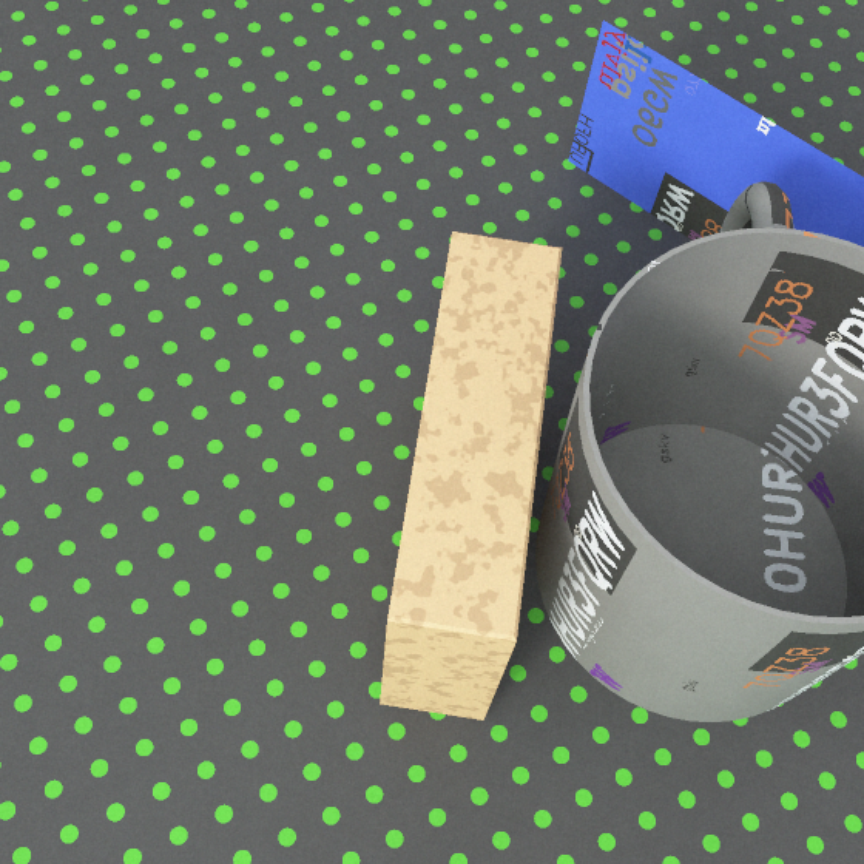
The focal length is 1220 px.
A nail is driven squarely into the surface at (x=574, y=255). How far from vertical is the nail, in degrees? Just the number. 0
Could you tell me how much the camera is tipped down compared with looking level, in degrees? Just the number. 63
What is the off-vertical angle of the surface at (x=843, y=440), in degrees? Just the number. 2
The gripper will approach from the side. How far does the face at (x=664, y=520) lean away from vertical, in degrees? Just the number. 90
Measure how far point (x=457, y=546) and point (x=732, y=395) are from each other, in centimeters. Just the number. 12
